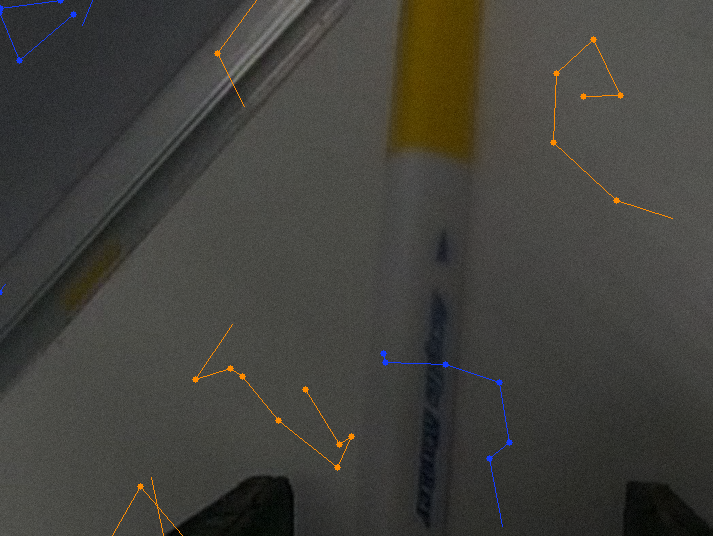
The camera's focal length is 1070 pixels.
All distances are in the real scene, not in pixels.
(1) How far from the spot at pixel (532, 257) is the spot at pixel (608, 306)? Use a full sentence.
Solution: Going straight from the spot at pixel (608, 306) to the spot at pixel (532, 257) covers 0.5 in.
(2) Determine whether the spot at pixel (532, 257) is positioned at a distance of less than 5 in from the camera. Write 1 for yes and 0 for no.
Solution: 0
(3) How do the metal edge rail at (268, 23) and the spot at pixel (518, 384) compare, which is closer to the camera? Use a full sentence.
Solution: Of the spot at pixel (518, 384) and the metal edge rail at (268, 23), the one nearer the lens is the spot at pixel (518, 384).
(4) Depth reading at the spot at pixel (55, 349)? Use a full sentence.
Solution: The photo places the spot at pixel (55, 349) at a depth of 7.1 in.
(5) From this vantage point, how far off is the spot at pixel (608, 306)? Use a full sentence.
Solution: Measured from the camera, the spot at pixel (608, 306) is 6.0 in away.
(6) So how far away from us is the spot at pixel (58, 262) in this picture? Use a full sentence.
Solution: The depth of the spot at pixel (58, 262) is 8.3 in.
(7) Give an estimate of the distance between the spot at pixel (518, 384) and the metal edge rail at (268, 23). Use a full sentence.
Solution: distance from the spot at pixel (518, 384) to the metal edge rail at (268, 23) is roughly 3.6 in
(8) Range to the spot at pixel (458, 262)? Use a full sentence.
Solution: The z-distance from the camera to the spot at pixel (458, 262) is 6.3 in.
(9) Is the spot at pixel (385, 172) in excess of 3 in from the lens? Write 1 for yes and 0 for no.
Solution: 1
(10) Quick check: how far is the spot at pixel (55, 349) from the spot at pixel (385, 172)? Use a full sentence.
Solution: The distance separating the spot at pixel (55, 349) and the spot at pixel (385, 172) is roughly 2.4 in.
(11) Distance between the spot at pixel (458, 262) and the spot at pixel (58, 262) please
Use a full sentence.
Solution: Measured in 3D, the distance from the spot at pixel (458, 262) to the spot at pixel (58, 262) is 3.5 in.
